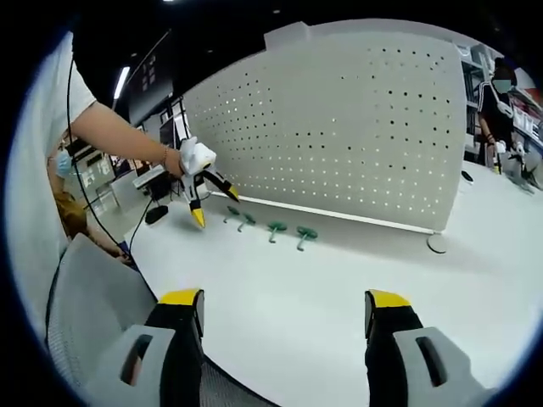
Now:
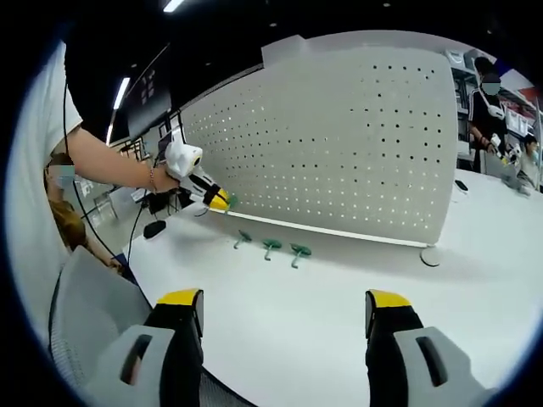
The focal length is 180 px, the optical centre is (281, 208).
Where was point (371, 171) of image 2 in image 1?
[378, 154]
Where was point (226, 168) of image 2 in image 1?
[230, 150]
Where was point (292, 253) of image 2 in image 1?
[297, 236]
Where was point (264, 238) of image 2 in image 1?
[268, 221]
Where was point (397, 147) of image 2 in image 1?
[405, 131]
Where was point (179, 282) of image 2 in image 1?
[181, 270]
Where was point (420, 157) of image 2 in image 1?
[428, 141]
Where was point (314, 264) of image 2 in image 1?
[320, 248]
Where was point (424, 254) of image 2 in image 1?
[431, 241]
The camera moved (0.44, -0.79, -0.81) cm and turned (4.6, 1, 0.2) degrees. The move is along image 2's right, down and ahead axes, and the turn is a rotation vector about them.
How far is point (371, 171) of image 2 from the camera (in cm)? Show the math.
In image 1: (378, 154)
Lens distortion: too large to triangulate
Depth ≈ 28.6 cm
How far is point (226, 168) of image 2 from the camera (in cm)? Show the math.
In image 1: (230, 150)
Lens distortion: small
Corrected for the turn = (230, 150) rotated by (-4.6, -1, -0.2) degrees = (228, 166)
Parallax in x = 228 − 226 = 2 px, too small to triangulate
Depth ≈ 47.5 cm
